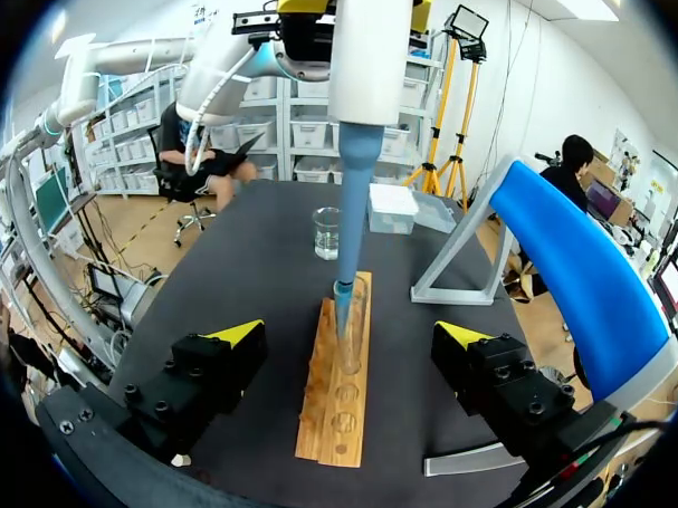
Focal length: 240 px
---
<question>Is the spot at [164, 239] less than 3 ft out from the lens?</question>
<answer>No.</answer>
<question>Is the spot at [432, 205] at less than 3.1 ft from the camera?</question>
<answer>Yes.</answer>
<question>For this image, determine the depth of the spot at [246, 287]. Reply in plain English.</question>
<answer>The camera's distance to the spot at [246, 287] comes out to 1.3 ft.</answer>
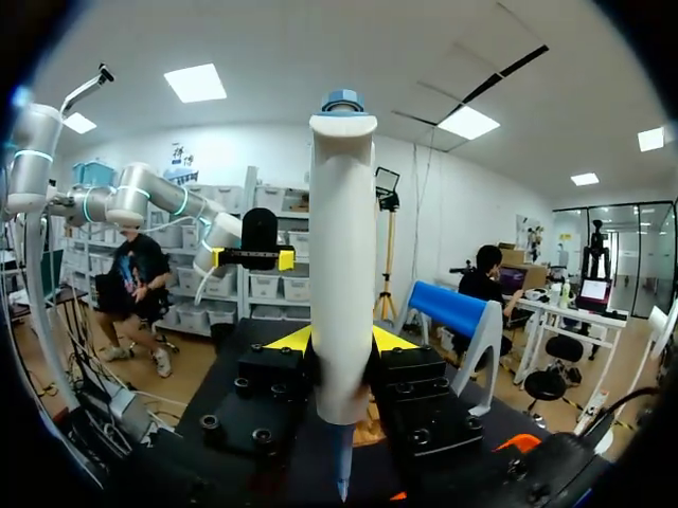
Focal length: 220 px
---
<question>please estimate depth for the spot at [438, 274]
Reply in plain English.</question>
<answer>The distance from the camera to the spot at [438, 274] is 9.7 ft.</answer>
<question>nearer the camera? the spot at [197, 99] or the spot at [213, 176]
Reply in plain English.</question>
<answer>Of the spot at [197, 99] and the spot at [213, 176], nearest the camera position is the spot at [197, 99].</answer>
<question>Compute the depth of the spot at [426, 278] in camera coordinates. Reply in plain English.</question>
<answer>The z-distance from the camera to the spot at [426, 278] is 9.6 ft.</answer>
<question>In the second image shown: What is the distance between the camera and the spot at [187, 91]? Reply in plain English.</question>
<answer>The depth at the spot at [187, 91] is 4.8 ft.</answer>
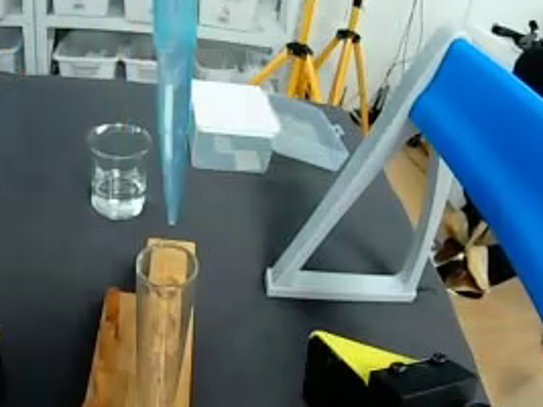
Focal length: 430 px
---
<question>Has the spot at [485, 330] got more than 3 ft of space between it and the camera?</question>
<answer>Yes.</answer>
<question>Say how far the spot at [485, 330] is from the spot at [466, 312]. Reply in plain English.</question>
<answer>The Euclidean distance from the spot at [485, 330] to the spot at [466, 312] measures 0.4 ft.</answer>
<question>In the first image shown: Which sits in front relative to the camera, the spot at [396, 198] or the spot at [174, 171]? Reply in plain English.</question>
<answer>Of the spot at [396, 198] and the spot at [174, 171], the lower depth value goes to the spot at [396, 198].</answer>
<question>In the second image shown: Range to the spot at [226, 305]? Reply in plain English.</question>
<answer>The spot at [226, 305] sits 6.8 ft from the camera.</answer>
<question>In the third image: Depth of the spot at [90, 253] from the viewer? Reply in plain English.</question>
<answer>The spot at [90, 253] has a depth from the camera of 1.3 ft.</answer>
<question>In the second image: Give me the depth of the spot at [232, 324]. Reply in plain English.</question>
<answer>Along the camera's viewing axis, the spot at [232, 324] is 6.3 ft out.</answer>
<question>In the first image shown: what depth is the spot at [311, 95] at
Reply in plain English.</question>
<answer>Seen from the camera, the spot at [311, 95] lies at a depth of 4.8 ft.</answer>
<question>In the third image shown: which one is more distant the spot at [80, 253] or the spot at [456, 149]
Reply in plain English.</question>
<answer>Of the spot at [80, 253] and the spot at [456, 149], the camera is farther from the spot at [80, 253].</answer>
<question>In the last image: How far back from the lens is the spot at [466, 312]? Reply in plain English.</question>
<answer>The depth of the spot at [466, 312] is 5.1 ft.</answer>
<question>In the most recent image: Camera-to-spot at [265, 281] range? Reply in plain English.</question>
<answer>The spot at [265, 281] lies at roughly 1.4 ft from the camera.</answer>
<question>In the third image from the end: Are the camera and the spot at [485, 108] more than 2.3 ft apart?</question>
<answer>Yes.</answer>
